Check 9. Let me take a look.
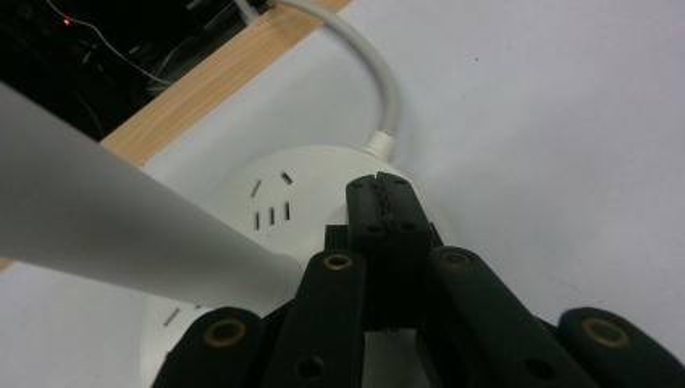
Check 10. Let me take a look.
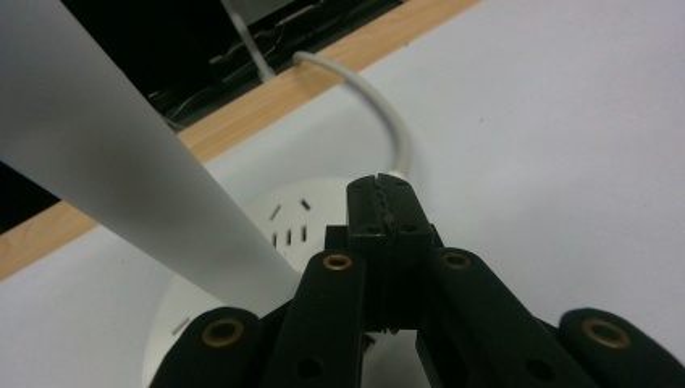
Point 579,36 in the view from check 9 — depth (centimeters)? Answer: 14.9cm.
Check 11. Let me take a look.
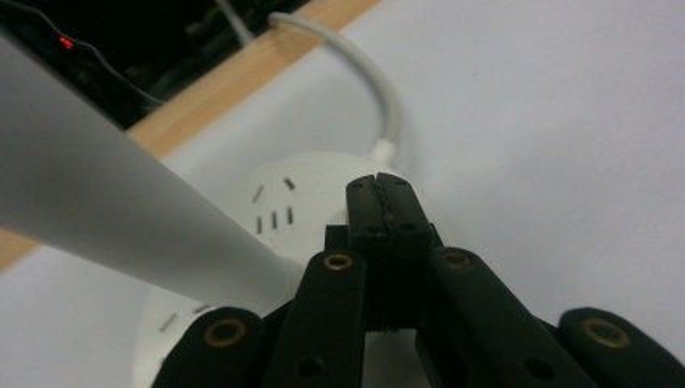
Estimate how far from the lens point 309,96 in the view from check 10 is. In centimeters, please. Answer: 27.7cm.
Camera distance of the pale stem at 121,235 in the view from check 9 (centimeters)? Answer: 6.3cm.
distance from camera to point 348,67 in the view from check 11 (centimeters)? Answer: 20.5cm.
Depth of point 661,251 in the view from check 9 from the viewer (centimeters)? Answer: 10.6cm.
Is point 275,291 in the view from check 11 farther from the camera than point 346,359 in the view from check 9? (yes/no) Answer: Yes.
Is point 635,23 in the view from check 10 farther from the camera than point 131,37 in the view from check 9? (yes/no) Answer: No.
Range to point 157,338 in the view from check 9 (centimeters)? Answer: 10.3cm.
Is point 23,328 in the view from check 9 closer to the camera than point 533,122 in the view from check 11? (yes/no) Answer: No.
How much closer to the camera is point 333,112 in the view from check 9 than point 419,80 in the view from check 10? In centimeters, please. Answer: 3.9cm.
